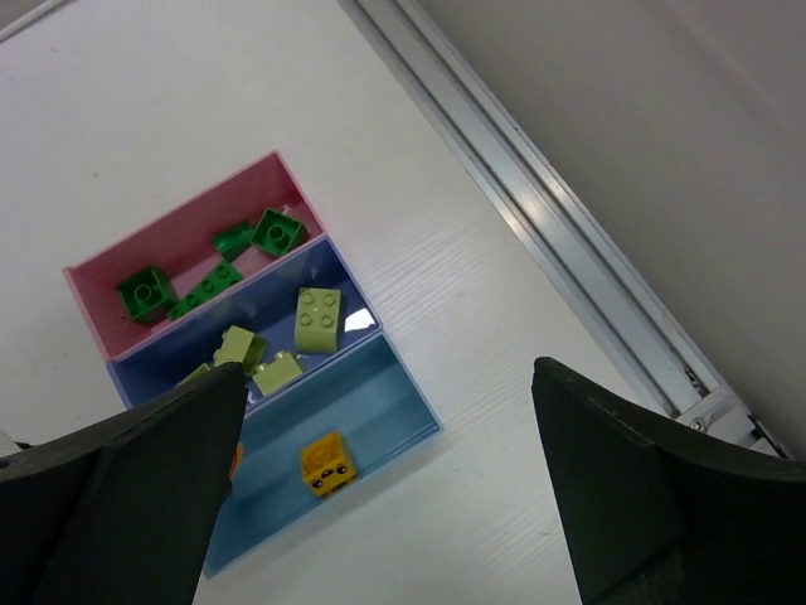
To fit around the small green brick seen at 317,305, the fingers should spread 1.3 inches.
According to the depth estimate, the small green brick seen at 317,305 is 14.6 inches from the camera.
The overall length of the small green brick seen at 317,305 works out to 1.9 inches.
